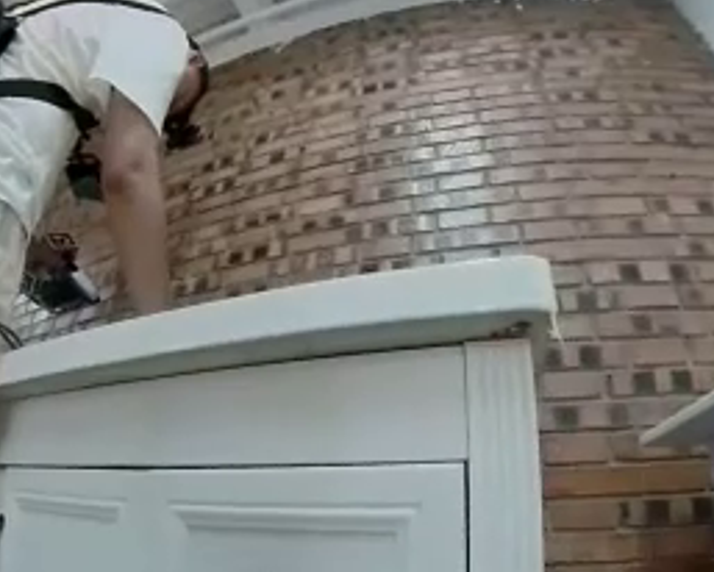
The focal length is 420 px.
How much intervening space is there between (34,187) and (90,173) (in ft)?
0.981

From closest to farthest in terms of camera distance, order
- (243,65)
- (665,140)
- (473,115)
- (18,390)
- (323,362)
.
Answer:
(323,362), (18,390), (665,140), (473,115), (243,65)

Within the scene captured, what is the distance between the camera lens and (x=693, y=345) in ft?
2.107

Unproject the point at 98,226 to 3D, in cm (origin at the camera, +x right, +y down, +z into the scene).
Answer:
(-95.8, -27.2, 151.2)

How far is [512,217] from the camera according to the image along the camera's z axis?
0.897 m

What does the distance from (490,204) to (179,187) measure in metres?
0.996

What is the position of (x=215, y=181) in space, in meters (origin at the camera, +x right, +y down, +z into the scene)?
(-0.433, -0.336, 1.333)

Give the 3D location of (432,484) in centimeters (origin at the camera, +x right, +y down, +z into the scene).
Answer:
(5.2, 13.2, 25.8)

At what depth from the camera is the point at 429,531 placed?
24.1 cm

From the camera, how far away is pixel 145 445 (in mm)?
360

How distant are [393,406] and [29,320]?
1576 millimetres

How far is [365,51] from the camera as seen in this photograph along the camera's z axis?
1430 millimetres

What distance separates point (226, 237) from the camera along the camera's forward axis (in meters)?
1.183

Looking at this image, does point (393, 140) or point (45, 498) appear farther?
point (393, 140)

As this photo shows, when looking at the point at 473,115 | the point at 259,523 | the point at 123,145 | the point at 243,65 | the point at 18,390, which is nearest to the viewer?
the point at 259,523

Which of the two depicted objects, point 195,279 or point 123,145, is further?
point 195,279

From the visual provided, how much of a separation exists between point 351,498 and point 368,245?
757 millimetres

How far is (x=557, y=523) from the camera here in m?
0.573

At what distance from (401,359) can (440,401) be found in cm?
4.6

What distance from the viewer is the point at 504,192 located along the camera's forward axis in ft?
3.078

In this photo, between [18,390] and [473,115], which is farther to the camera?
[473,115]

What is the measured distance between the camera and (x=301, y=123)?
1.326m

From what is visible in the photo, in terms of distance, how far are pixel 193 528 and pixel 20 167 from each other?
572 mm
